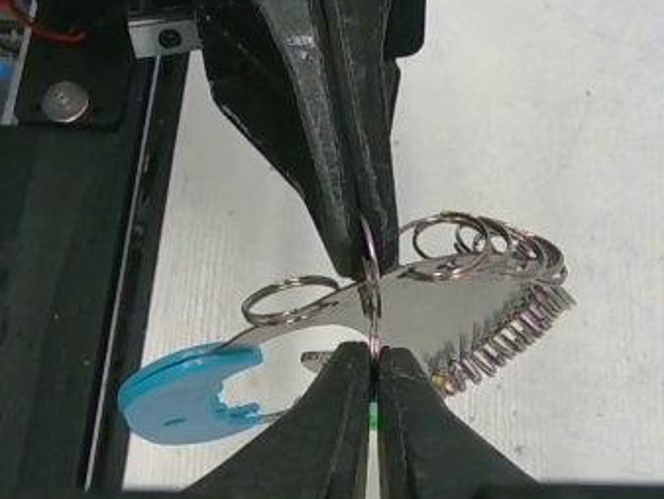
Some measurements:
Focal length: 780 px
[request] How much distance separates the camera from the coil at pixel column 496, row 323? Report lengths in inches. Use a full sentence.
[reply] Looking through the camera, the coil at pixel column 496, row 323 is about 7.6 inches away.
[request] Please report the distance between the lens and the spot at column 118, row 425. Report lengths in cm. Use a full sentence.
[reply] From the lens, the spot at column 118, row 425 is about 45.4 centimeters away.
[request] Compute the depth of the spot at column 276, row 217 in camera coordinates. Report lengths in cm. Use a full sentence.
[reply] The distance from the camera to the spot at column 276, row 217 is 49.1 centimeters.
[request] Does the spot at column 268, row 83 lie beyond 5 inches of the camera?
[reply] yes
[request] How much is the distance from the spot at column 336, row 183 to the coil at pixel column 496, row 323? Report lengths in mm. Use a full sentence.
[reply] A straight line from the spot at column 336, row 183 to the coil at pixel column 496, row 323 would be 63 millimeters long.
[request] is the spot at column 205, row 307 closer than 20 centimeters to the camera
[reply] no
